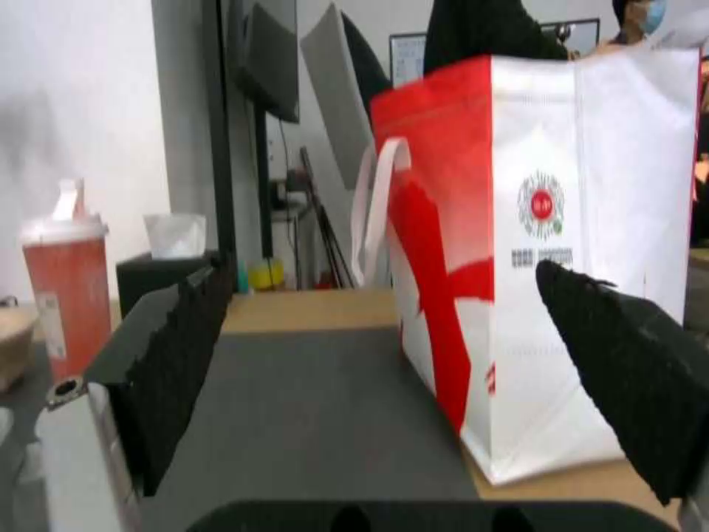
In this picture, how far from the camera is the point at (650,222)?
A: 319 mm
B: 532 mm
A

In this picture, how far from the camera is the point at (504,182)?
A: 306 mm
B: 208 mm
A

In this picture, how far from the camera is the point at (314,315)?
A: 751 mm
B: 1401 mm
A

In this picture, how far from the camera is the point at (631,127)?
A: 610 mm
B: 311 mm
B

In this picture, how far from the camera is the point at (490,485)?
A: 171 mm
B: 338 mm
B

In this picture, how far from the camera is the point at (195,496)?
A: 71 mm
B: 339 mm
C: 155 mm
B

What's the depth to the point at (235,355)?
A: 1221 mm
B: 856 mm
C: 600 mm
C

how far apart the point at (314,315) and the point at (650,222)
A: 566 mm
B: 1052 mm
A

